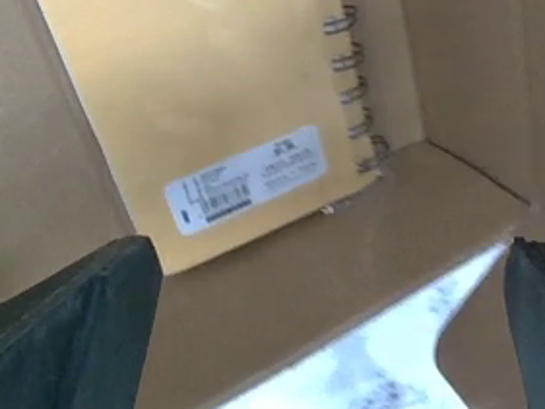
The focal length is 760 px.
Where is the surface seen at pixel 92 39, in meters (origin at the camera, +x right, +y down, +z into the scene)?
(-0.048, -0.044, 0.208)

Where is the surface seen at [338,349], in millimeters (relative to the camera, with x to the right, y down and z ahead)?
(25, 53, 282)

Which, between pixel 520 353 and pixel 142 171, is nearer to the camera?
pixel 520 353

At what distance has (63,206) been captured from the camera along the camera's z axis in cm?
23.1

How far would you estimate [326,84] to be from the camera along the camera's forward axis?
234mm

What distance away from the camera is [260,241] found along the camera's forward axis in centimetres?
24.9

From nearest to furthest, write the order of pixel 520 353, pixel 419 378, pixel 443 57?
pixel 520 353
pixel 443 57
pixel 419 378

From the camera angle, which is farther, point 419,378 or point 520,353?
point 419,378

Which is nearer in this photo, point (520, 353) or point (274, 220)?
point (520, 353)

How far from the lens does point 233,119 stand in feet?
0.748

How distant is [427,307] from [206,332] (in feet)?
0.336

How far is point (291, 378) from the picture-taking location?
278mm

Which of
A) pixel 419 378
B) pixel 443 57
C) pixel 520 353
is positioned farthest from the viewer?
pixel 419 378

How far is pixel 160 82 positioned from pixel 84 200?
4.3 centimetres

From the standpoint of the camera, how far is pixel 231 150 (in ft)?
0.762

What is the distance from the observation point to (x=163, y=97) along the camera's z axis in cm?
22.0

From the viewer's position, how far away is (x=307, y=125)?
0.237 meters

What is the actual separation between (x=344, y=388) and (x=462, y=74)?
127 millimetres

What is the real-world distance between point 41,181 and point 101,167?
0.017 metres

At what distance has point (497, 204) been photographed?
230 millimetres

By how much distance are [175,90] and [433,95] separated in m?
0.084

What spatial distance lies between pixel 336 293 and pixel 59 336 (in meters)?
0.128

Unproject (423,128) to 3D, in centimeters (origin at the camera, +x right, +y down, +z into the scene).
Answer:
(5.3, -2.6, 25.9)
